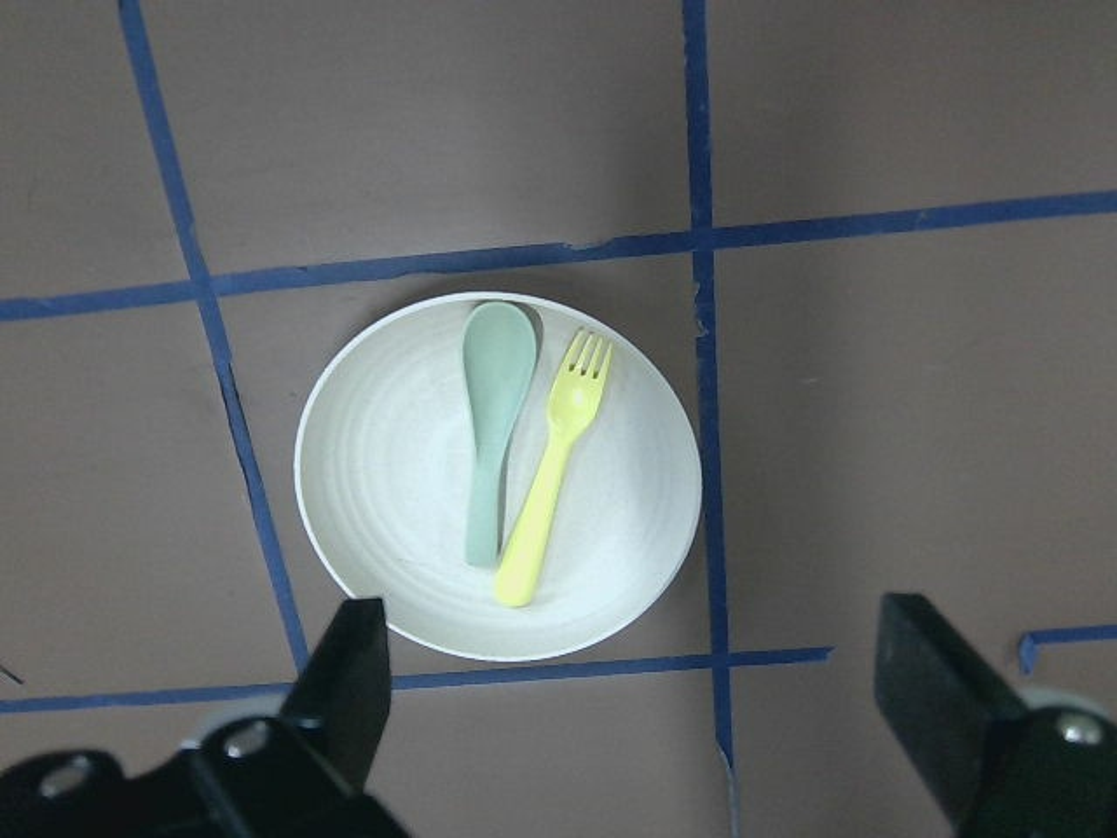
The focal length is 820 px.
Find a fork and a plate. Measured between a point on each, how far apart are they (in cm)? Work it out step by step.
Fork: at (580, 379), depth ≈ 38.8 cm
Plate: at (386, 432), depth ≈ 41.0 cm
Gap across the image ≈ 10.0 cm
Depth gap = 41.0 - 38.8 = 2.2 cm
Straight-line distance = √(gap across the image² + depth gap²) = √(10.0² + 2.2²) = 10.2 cm
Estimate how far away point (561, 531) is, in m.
0.427
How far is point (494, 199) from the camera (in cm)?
37.4
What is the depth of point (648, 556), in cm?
42.2
